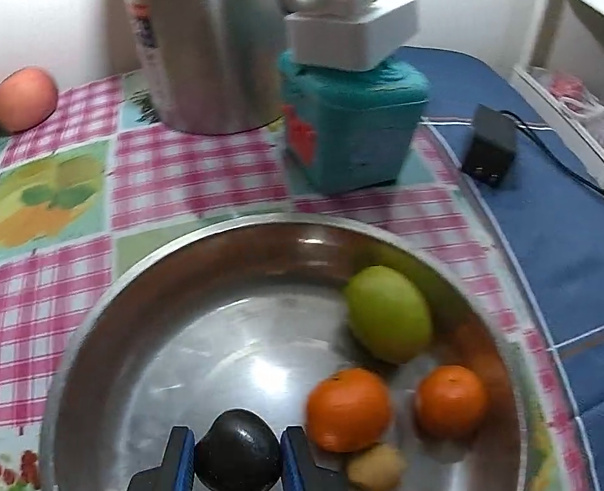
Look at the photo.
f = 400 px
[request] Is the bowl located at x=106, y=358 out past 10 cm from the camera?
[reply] yep
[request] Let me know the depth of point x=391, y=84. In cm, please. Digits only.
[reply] 21.7
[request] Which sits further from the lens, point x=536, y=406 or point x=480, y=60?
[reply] point x=480, y=60
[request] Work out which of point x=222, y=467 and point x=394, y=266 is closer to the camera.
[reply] point x=222, y=467
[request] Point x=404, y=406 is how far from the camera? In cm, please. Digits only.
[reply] 18.7
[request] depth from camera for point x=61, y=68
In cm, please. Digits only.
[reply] 35.4
